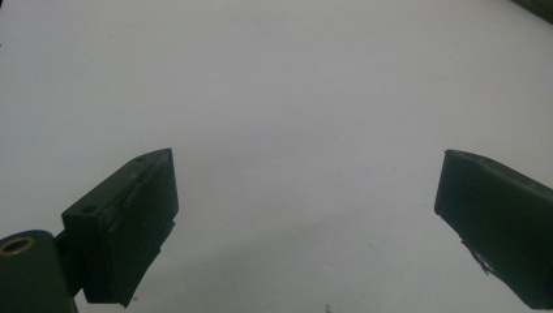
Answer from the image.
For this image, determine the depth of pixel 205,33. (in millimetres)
244 millimetres
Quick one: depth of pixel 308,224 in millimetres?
154 millimetres
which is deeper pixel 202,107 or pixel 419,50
pixel 419,50
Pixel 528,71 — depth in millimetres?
257 millimetres
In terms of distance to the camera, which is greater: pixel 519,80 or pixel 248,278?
pixel 519,80
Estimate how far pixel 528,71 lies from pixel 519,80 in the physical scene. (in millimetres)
24 millimetres
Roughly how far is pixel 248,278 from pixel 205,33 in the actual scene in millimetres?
203 millimetres
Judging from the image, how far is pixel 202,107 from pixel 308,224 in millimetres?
107 millimetres
